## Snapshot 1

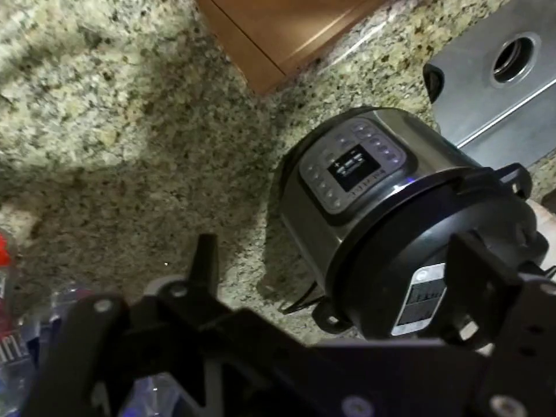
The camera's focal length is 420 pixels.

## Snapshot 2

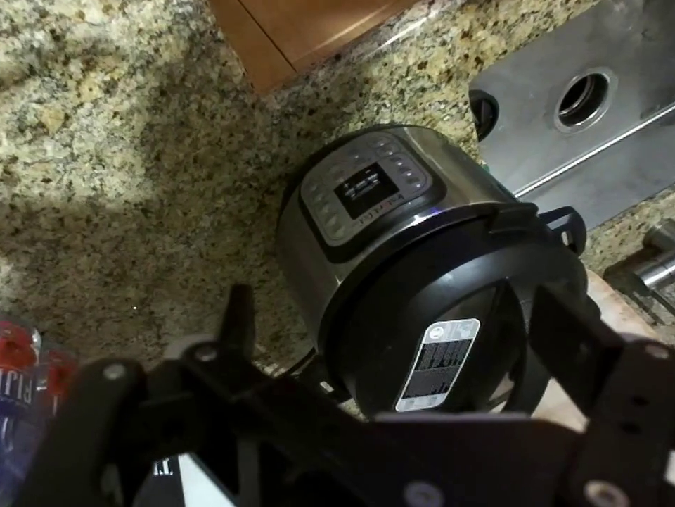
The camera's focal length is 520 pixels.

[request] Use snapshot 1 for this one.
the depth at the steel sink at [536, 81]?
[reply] Measured from the camera, the steel sink at [536, 81] is 92.9 cm away.
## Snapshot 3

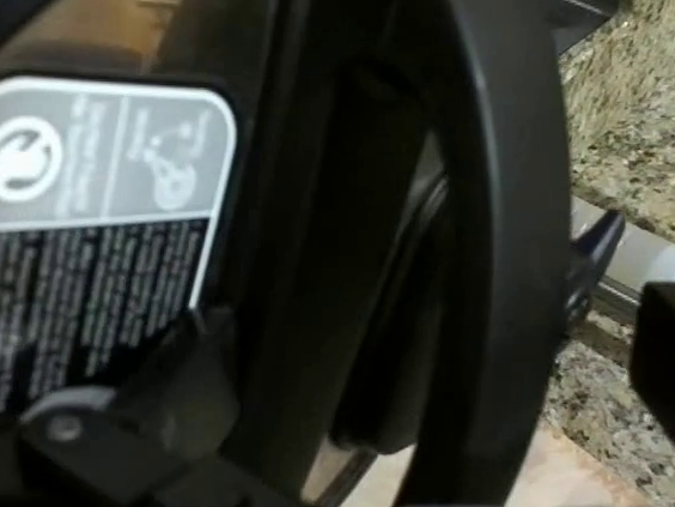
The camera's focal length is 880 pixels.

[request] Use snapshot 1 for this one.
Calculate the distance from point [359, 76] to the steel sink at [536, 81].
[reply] Measured point to point, point [359, 76] and the steel sink at [536, 81] are 59.7 cm apart.
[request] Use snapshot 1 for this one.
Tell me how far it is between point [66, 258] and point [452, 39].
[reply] Straight-line distance, point [66, 258] to point [452, 39]: 57.5 cm.
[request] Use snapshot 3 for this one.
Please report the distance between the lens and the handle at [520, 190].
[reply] The distance between the lens and the handle at [520, 190] is 13.0 cm.
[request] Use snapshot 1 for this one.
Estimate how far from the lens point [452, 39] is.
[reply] Seen from the camera, point [452, 39] lies at a depth of 56.4 cm.
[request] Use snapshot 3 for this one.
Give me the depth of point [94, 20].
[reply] The distance between the lens and point [94, 20] is 12.0 cm.
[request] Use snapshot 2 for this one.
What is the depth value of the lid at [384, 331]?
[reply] The estimated depth of the lid at [384, 331] from the camera is 39.5 cm.
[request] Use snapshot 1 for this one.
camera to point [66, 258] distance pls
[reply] Measured from the camera, point [66, 258] is 53.8 cm away.
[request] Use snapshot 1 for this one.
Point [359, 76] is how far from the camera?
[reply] The distance between the lens and point [359, 76] is 54.0 cm.
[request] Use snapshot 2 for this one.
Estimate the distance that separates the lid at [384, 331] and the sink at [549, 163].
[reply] distance from the lid at [384, 331] to the sink at [549, 163] is roughly 67.8 cm
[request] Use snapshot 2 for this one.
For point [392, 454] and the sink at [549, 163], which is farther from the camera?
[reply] Of point [392, 454] and the sink at [549, 163], the one with the larger depth is the sink at [549, 163].
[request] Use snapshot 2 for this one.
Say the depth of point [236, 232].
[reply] From where the picture was taken, point [236, 232] is about 56.3 cm away.
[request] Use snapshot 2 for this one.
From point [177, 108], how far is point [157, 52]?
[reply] The distance from point [177, 108] to point [157, 52] is 5.1 cm.
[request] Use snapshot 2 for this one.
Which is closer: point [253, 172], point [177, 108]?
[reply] Measured from the camera, the closer of point [253, 172] and point [177, 108] is point [177, 108].
